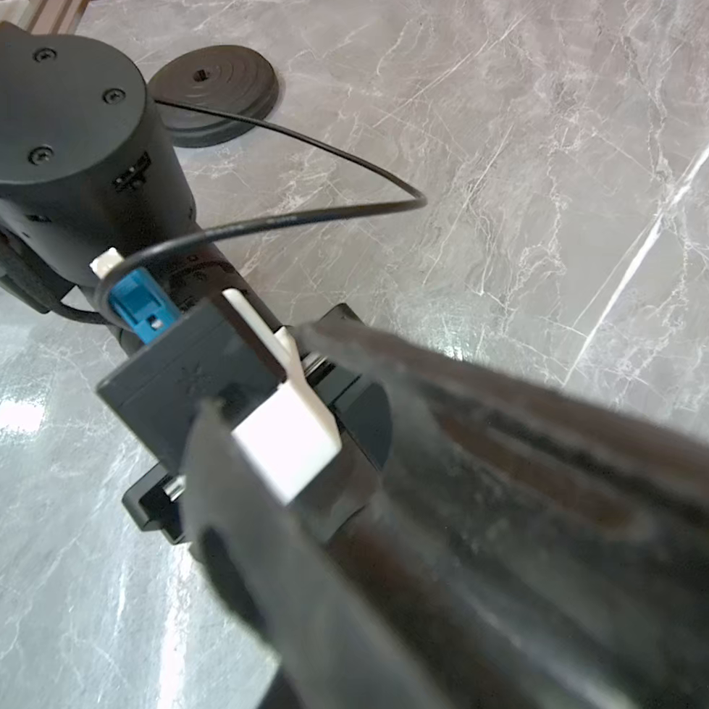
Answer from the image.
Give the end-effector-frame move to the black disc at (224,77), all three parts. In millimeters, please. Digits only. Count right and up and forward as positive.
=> -170, +52, +372
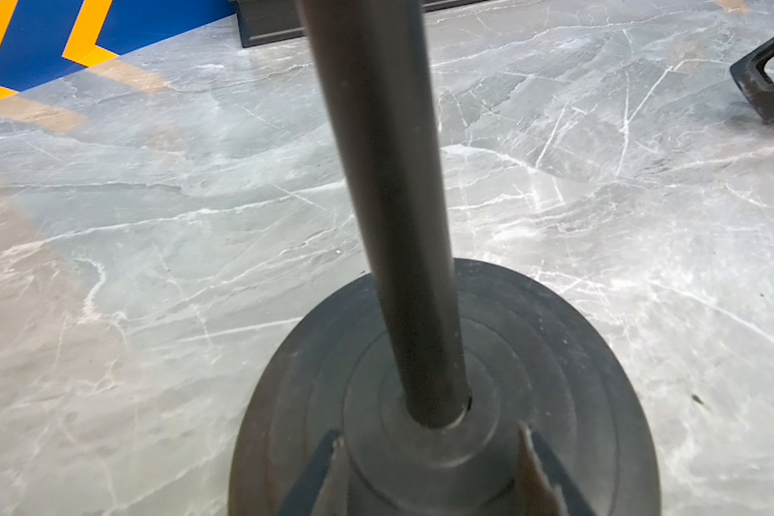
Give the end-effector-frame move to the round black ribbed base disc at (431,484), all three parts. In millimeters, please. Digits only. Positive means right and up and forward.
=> -1, -5, -4
